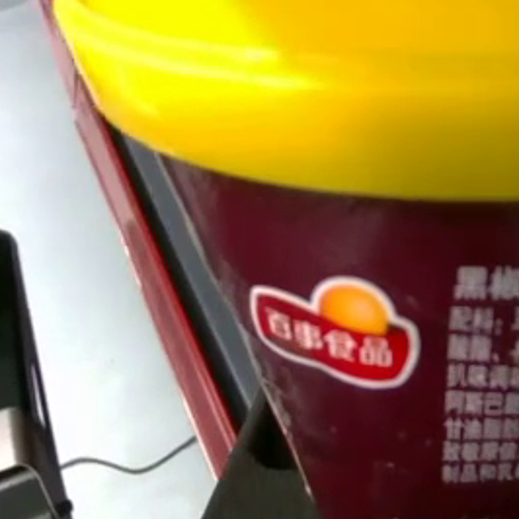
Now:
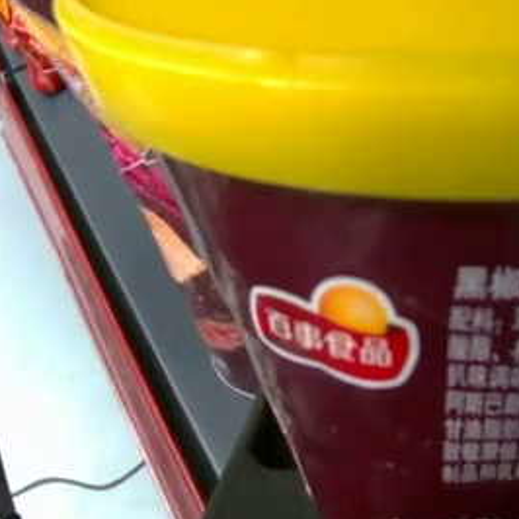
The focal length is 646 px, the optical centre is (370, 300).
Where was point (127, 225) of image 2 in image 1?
hidden
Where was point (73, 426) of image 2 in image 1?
[112, 409]
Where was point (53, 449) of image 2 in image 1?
[91, 430]
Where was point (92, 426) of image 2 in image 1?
[131, 411]
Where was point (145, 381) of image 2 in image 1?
[212, 384]
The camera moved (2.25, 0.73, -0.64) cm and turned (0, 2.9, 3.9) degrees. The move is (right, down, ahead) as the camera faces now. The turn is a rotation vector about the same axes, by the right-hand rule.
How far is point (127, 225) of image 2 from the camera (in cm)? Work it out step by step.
Match in image 1: hidden, so can't triangulate
Depth ≈ 40.0 cm
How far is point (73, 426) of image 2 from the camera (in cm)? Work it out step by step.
Match in image 1: (112, 409)
Lens distortion: small
Without the rotation = (112, 409) rotated by (0, -2.9, -3.9) degrees = (82, 430)
Shift in x = 82 − 73 = 9 px, too small to triangulate
Depth ≈ 127.3 cm
